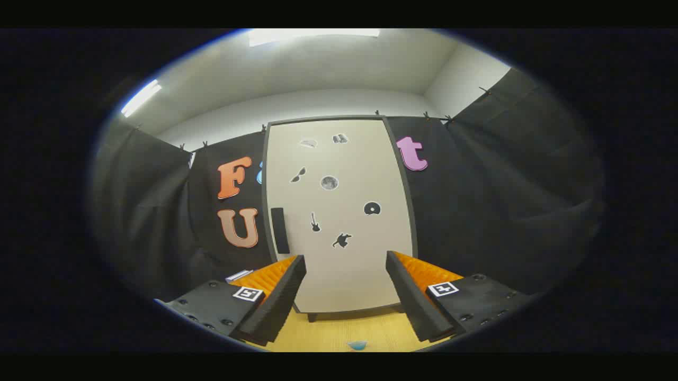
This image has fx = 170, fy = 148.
Prompt: What's the 3D distance point (348,152) to point (361,155)?
Response: 0.040 m

Prompt: Which one is closer to the lens, point (342,223) or point (443,289), in this image?
Response: point (443,289)

Prompt: Point (361,155) or point (249,136): which one is farther away from the camera?
Response: point (249,136)

Prompt: Work out how far point (348,152) is from the camera's viewpoint.
Response: 0.495 m

